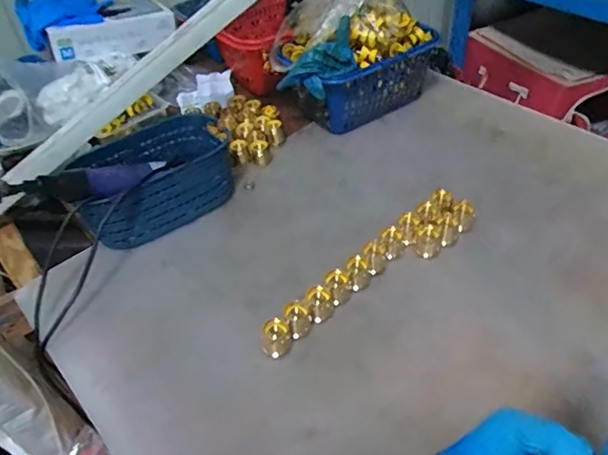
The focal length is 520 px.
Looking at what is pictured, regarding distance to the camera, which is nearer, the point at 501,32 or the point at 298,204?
the point at 298,204

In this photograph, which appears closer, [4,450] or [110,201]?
[110,201]

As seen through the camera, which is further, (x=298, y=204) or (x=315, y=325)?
(x=298, y=204)

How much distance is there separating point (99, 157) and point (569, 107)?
130.5 cm

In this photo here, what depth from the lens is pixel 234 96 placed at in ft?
2.96

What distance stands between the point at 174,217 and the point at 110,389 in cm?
24.1

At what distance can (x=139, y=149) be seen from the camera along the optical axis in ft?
2.48

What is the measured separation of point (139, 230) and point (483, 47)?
54.55 inches

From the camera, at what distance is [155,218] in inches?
27.13

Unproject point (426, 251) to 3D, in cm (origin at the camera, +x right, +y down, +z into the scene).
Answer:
(15.2, 3.0, 64.7)

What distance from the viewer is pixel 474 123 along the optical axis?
0.81 metres

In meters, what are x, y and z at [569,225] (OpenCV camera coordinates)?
(0.338, -0.002, 0.667)

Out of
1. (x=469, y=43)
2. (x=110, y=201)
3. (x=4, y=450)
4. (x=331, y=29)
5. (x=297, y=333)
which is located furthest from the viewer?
(x=469, y=43)

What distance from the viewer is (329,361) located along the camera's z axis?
562 mm

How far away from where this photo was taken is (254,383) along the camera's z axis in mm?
526

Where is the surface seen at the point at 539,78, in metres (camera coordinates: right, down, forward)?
(0.689, -0.435, 1.527)

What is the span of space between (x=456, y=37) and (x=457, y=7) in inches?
3.42

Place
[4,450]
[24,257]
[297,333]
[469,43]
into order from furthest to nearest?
[469,43] > [4,450] > [24,257] > [297,333]

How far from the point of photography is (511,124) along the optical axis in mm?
785

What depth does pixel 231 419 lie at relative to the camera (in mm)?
500

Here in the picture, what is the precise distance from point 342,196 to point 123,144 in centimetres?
31.6

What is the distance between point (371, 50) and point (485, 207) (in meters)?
0.29

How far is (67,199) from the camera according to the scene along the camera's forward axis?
2.080 feet
